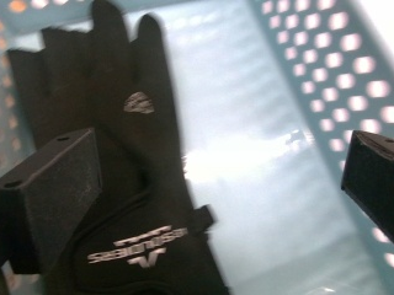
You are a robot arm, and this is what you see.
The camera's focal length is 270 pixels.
Between the point at (222, 83) and the black glove at (122, 141), the nearer to the camera turns out to be the black glove at (122, 141).
The distance between the lens and the point at (140, 275) is 12.9 cm.
Going straight from the black glove at (122, 141) to the point at (140, 275) covers 6.8 cm.
The distance from the camera to the point at (334, 147) is 17.6 cm.
Relative to the camera, the point at (255, 17) is deeper than the point at (71, 147) by 14.9 cm.
The distance from the camera to the point at (320, 244) is 17.3 cm.
Measured point to point, the point at (346, 111) and the point at (334, 147) are 2.9 cm apart.
From where the picture was taken, the point at (346, 111) is about 15.8 cm away.
